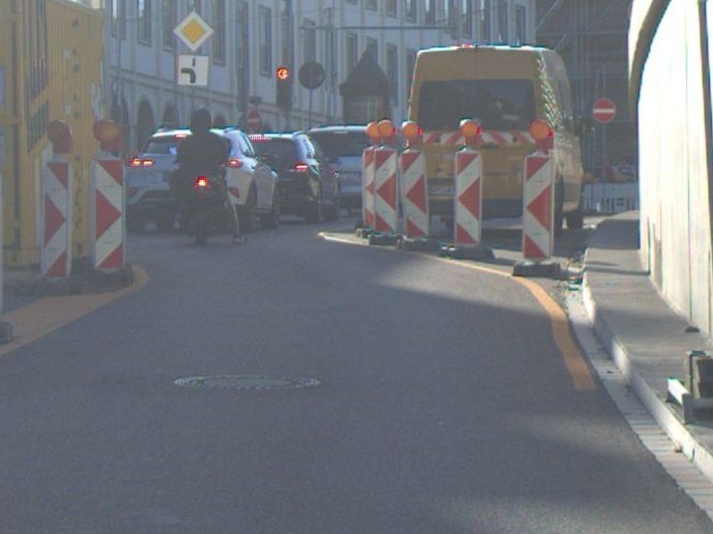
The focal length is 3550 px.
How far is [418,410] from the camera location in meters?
19.0

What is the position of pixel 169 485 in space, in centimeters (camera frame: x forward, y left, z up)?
(1504, 79, -92)

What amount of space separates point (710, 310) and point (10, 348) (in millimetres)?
5195

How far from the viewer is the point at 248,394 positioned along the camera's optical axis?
20112 millimetres

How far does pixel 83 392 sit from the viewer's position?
785 inches

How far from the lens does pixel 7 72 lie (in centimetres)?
3185

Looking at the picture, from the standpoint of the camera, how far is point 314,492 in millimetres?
14800

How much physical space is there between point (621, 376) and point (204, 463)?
18.8 feet

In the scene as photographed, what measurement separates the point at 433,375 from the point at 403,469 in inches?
211

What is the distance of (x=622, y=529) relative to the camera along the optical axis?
1352 centimetres

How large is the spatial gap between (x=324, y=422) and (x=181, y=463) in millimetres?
2304

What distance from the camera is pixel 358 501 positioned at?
14.5 m

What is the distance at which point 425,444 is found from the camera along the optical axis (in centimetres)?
1708

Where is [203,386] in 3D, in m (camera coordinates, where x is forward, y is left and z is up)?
(20.30, 0.87, -0.68)

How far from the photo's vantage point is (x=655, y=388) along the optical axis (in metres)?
20.6

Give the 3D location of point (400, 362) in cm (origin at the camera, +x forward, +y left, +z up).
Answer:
(2281, -28, -61)

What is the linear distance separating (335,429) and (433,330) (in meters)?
8.23
